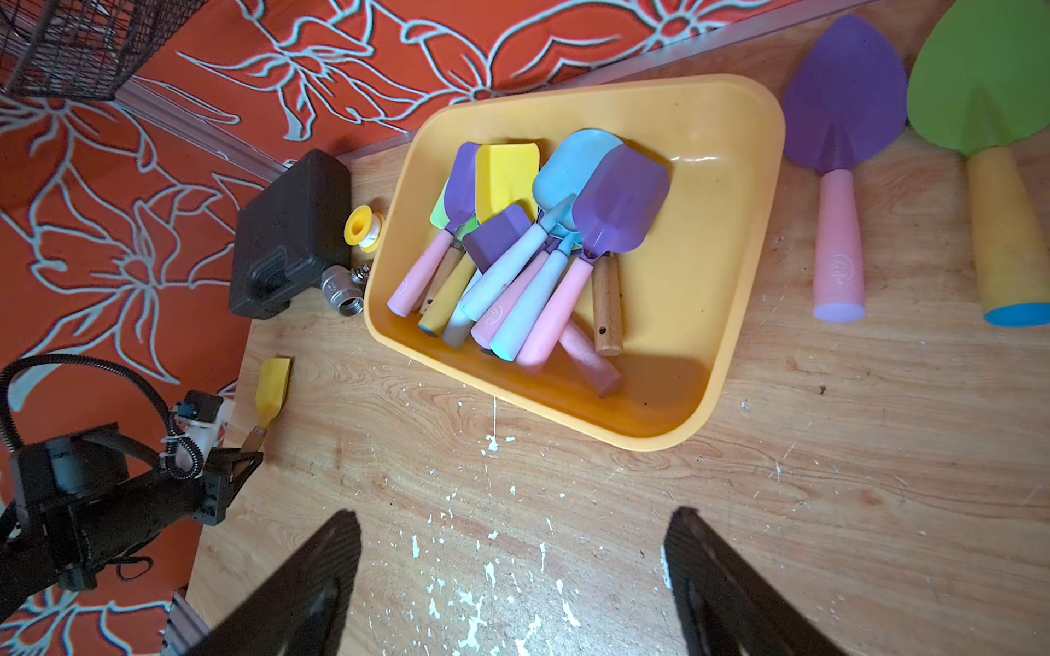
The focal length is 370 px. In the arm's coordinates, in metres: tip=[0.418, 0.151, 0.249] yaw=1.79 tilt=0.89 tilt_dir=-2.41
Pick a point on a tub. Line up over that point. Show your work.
Tub: at (568, 420)
Where the gripper would land: (671, 467)
Error right in the image ≈ -0.053 m
Error up in the image ≈ 0.031 m
Image right, in the arm's axes = (cos(yaw), sin(yaw)) = (cos(1.79), sin(1.79)) = (-0.217, 0.976)
Image up, in the arm's axes = (-sin(yaw), cos(yaw)) = (-0.976, -0.217)
Move = error right × image right + error up × image up = -0.053 × (-0.217, 0.976) + 0.031 × (-0.976, -0.217) = (-0.019, -0.058) m
Target = tip + move = (0.418, 0.151) + (-0.019, -0.058) = (0.399, 0.093) m
Length of the move = √((-0.019)² + (-0.058)²) = 0.061 m
Lined up to begin with (within 0.02 m)? 0.061 ≥ 0.02, so no
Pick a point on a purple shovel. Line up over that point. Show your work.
Purple shovel: at (841, 141)
Where the gripper would land: (671, 467)
Error right in the image ≈ 0.139 m
Error up in the image ≈ 0.212 m
Image right, in the arm's axes = (cos(yaw), sin(yaw)) = (cos(1.79), sin(1.79)) = (-0.217, 0.976)
Image up, in the arm's axes = (-sin(yaw), cos(yaw)) = (-0.976, -0.217)
Move = error right × image right + error up × image up = 0.139 × (-0.217, 0.976) + 0.212 × (-0.976, -0.217) = (-0.237, 0.090) m
Target = tip + move = (0.418, 0.151) + (-0.237, 0.090) = (0.181, 0.241) m
Length of the move = √((-0.237)² + 0.090²) = 0.254 m
Lined up to begin with (within 0.02 m)? 0.254 ≥ 0.02, so no
